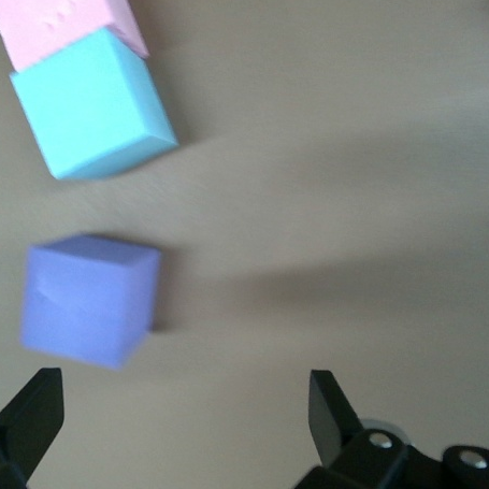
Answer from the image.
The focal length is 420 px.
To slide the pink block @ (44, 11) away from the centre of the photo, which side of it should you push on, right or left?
right
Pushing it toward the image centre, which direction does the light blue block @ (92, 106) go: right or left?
right
